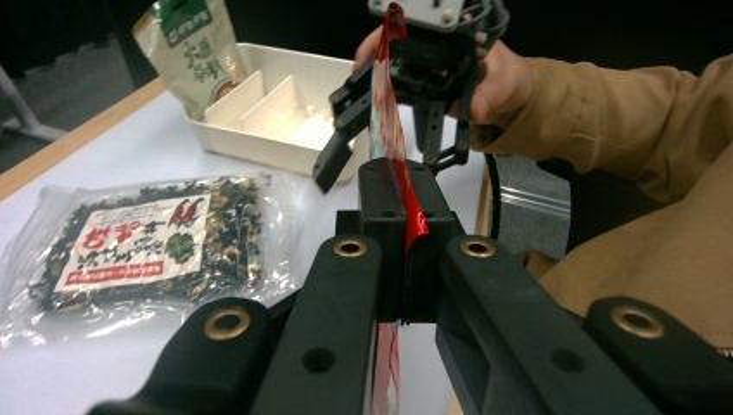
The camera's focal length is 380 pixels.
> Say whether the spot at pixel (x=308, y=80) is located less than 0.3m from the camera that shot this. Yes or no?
no
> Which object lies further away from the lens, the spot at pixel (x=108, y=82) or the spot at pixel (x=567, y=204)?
the spot at pixel (x=108, y=82)
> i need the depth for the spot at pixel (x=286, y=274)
about 0.35m
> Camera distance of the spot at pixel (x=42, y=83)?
about 1.92m
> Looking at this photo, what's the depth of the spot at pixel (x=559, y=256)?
about 1.26m
